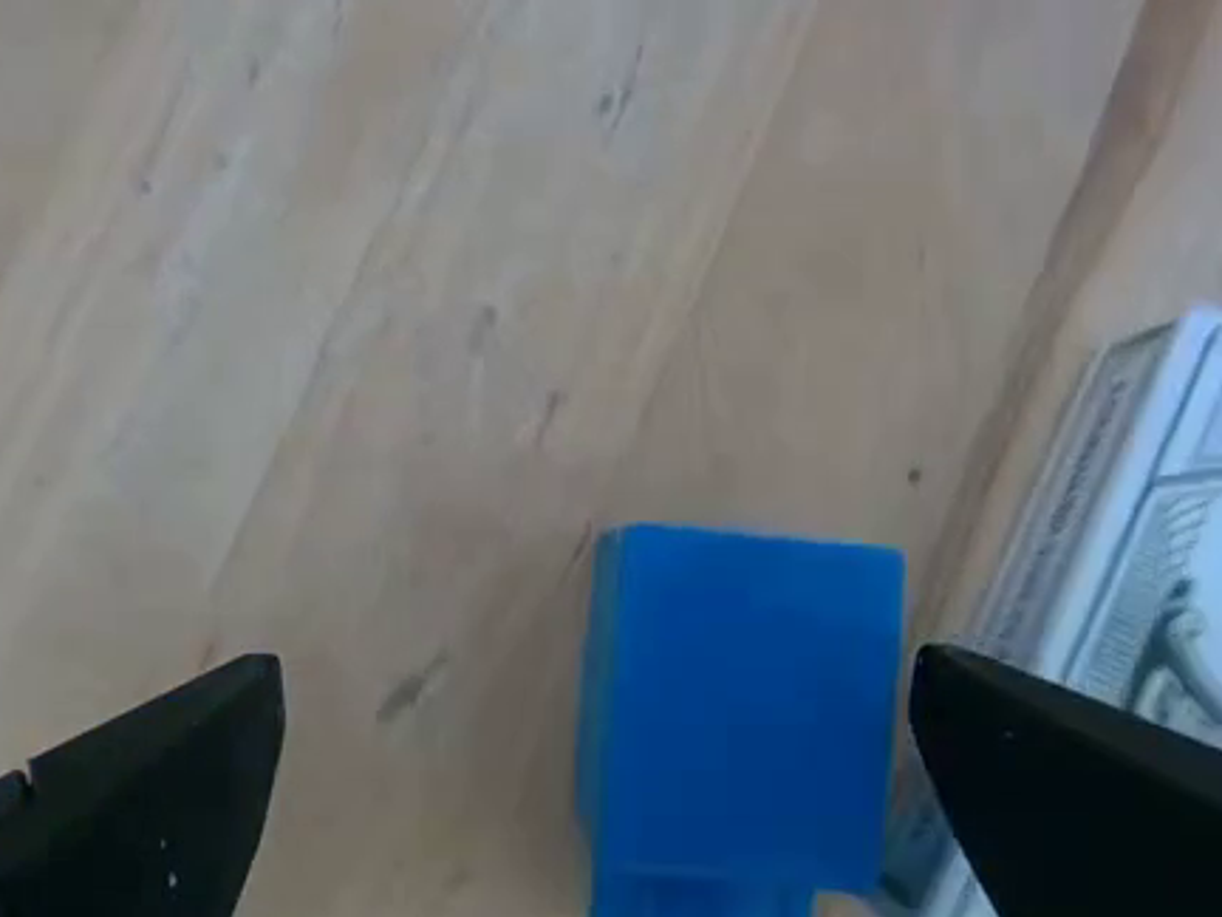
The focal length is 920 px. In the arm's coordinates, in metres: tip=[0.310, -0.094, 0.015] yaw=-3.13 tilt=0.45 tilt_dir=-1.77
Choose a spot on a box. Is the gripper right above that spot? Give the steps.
Box: at (1195, 595)
Going straight down, the gripper lands at: (592, 679)
Gap right in the picture ~ 0.079 m
Gap up in the picture ~ 0.010 m
Picture right, in the arm's axes = (cos(yaw), sin(yaw)) = (cos(-3.13), sin(-3.13)) = (-1.000, -0.012)
Picture up, in the arm's axes = (-sin(yaw), cos(yaw)) = (0.012, -1.000)
Move = gap right * picture right + gap up * picture up = 0.079 * (-1.000, -0.012) + 0.010 * (0.012, -1.000) = (-0.079, -0.011) m
Goal = tip + move = (0.310, -0.094) + (-0.079, -0.011) = (0.231, -0.105) m
Distance to move = sqrt((-0.079)**2 + (-0.011)**2) = 0.080 m
Lined up (within 0.02 m)? 0.080 >= 0.02, so no
